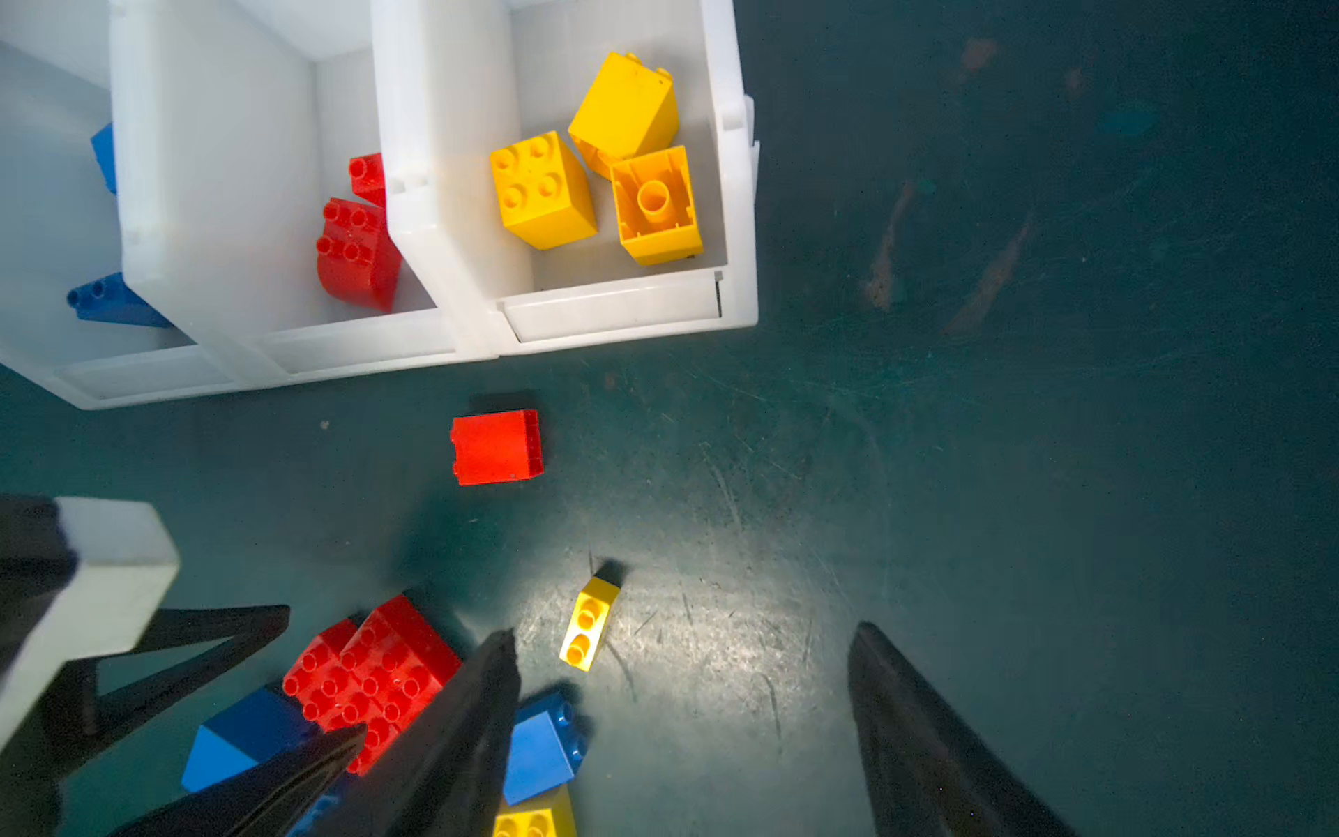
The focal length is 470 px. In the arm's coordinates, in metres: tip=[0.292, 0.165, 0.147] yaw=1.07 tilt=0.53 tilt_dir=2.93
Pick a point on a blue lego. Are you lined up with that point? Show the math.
Blue lego: at (546, 757)
Spot straight below the gripper: (713, 515)
Gap right in the picture ≈ -0.080 m
Gap up in the picture ≈ -0.106 m
Picture right, in the arm's axes = (cos(yaw), sin(yaw)) = (cos(1.07), sin(1.07)) = (0.480, 0.877)
Picture up, in the arm's axes = (-sin(yaw), cos(yaw)) = (-0.877, 0.480)
Move = gap right · picture right + gap up · picture up = -0.080 · (0.480, 0.877) + (-0.106) · (-0.877, 0.480) = (0.055, -0.121) m
New position = tip + move = (0.292, 0.165) + (0.055, -0.121) = (0.347, 0.044) m
Distance to move = √(0.055² + (-0.121)²) = 0.133 m
Lined up (within 0.02 m)? 0.133 ≥ 0.02, so no
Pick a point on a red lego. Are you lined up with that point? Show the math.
Red lego: at (499, 455)
Spot straight below the gripper: (713, 515)
Gap right in the picture ≈ -0.103 m
Gap up in the picture ≈ 0.028 m
Picture right, in the arm's axes = (cos(yaw), sin(yaw)) = (cos(1.07), sin(1.07)) = (0.480, 0.877)
Picture up, in the arm's axes = (-sin(yaw), cos(yaw)) = (-0.877, 0.480)
Move = gap right · picture right + gap up · picture up = -0.103 · (0.480, 0.877) + 0.028 · (-0.877, 0.480) = (-0.074, -0.077) m
New position = tip + move = (0.292, 0.165) + (-0.074, -0.077) = (0.218, 0.088) m
Distance to move = √((-0.074)² + (-0.077)²) = 0.107 m
Lined up (within 0.02 m)? 0.107 ≥ 0.02, so no
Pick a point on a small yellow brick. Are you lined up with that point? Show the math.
Small yellow brick: at (546, 207)
Spot straight below the gripper: (713, 515)
Gap right in the picture ≈ -0.066 m
Gap up in the picture ≈ 0.129 m
Picture right, in the arm's axes = (cos(yaw), sin(yaw)) = (cos(1.07), sin(1.07)) = (0.480, 0.877)
Picture up, in the arm's axes = (-sin(yaw), cos(yaw)) = (-0.877, 0.480)
Move = gap right · picture right + gap up · picture up = -0.066 · (0.480, 0.877) + 0.129 · (-0.877, 0.480) = (-0.145, 0.004) m
New position = tip + move = (0.292, 0.165) + (-0.145, 0.004) = (0.147, 0.169) m
Distance to move = √((-0.145)² + 0.004²) = 0.145 m
Lined up (within 0.02 m)? 0.145 ≥ 0.02, so no
